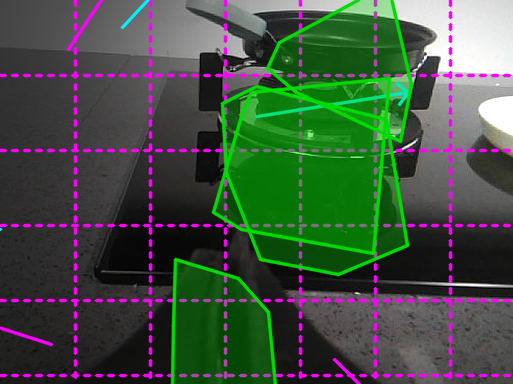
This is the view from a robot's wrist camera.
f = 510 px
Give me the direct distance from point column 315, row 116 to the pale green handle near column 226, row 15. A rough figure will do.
12 cm
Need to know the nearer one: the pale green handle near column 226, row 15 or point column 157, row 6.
the pale green handle near column 226, row 15
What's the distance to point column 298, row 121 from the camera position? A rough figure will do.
41 cm
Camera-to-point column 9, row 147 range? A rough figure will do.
38 cm
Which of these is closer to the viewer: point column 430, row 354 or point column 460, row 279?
point column 430, row 354
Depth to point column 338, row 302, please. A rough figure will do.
25 cm
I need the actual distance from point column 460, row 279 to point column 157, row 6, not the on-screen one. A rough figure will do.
55 cm
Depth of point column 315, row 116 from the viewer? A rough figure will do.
41 cm
